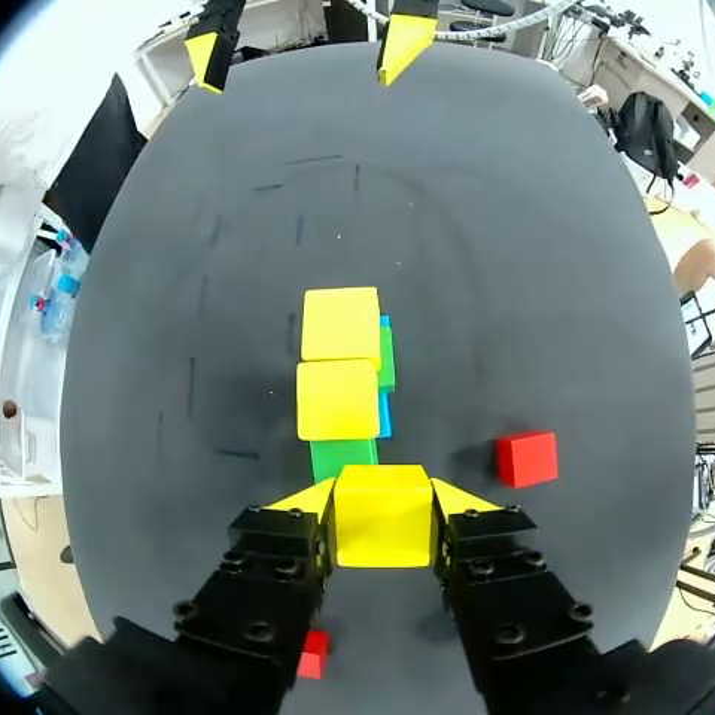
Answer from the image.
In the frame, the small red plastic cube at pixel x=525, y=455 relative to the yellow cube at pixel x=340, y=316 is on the right.
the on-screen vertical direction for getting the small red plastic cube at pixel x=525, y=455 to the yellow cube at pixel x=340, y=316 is up
